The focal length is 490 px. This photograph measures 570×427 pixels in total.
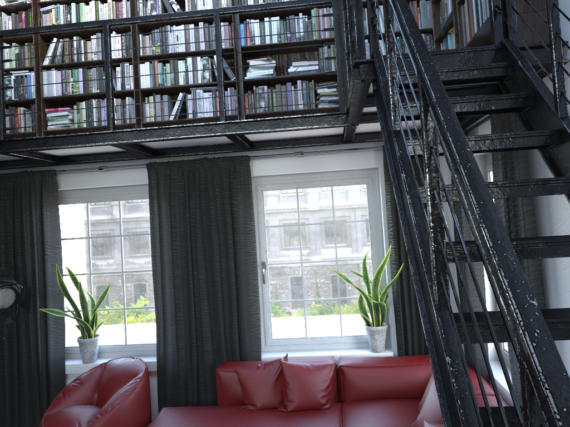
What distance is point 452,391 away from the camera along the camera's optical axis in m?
1.12

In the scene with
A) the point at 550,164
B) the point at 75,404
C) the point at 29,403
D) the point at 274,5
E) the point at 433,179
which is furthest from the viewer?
the point at 29,403

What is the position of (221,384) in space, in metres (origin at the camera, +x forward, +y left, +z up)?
(3.99, 0.52, -1.54)

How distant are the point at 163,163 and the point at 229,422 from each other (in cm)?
221

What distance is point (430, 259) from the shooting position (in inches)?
50.8

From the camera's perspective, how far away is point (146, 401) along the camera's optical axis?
3.84m

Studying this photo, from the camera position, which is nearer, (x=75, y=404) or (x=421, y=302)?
(x=421, y=302)

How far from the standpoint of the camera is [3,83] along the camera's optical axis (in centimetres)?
372

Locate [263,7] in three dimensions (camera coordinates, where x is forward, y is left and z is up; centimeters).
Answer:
(352, 15, 133)

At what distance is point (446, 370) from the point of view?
117 cm

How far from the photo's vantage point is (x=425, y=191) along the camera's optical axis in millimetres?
1290

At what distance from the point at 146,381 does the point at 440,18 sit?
352cm

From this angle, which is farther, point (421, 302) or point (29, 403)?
point (29, 403)

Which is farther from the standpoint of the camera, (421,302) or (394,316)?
(394,316)

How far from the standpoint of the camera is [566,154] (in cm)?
168

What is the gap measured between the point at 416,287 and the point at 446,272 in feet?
0.95

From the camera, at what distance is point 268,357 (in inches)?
169

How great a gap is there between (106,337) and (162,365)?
689 millimetres

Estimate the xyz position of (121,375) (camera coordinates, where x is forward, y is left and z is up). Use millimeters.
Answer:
(3977, 1317, -1463)

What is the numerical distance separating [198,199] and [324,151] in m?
1.18

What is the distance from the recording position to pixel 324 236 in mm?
4485

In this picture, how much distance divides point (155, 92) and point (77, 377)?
8.34 feet

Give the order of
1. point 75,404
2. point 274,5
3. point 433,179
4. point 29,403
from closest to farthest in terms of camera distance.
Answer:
point 433,179 → point 274,5 → point 75,404 → point 29,403
